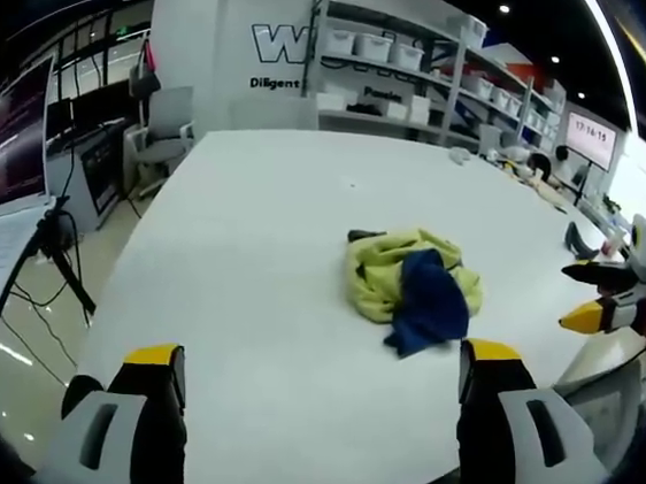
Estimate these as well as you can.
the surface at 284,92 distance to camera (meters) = 2.24
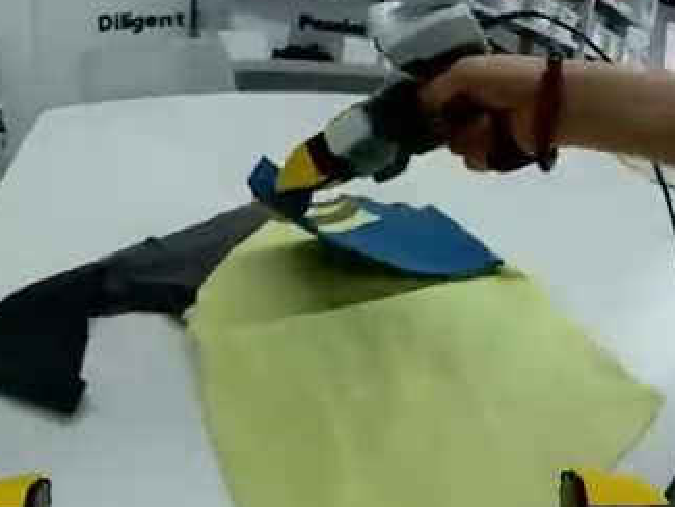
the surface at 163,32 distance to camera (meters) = 2.27
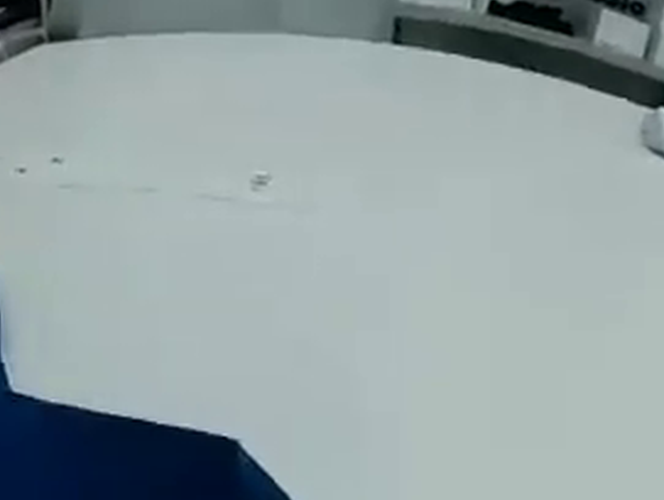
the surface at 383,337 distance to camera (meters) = 0.27
